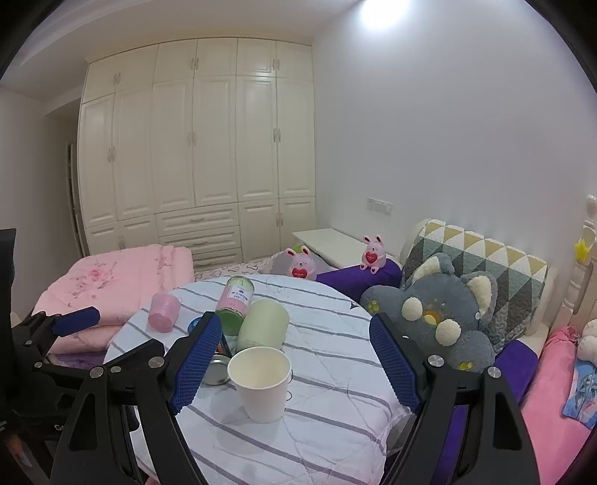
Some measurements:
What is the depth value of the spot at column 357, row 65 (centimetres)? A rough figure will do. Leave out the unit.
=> 128
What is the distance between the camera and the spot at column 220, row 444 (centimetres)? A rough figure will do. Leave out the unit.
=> 20
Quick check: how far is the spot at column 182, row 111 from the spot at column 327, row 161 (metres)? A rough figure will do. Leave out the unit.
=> 1.43
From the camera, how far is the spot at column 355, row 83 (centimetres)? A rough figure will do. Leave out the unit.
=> 138
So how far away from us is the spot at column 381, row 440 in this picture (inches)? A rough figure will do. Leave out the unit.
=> 9
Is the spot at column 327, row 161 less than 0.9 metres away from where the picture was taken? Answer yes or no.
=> No
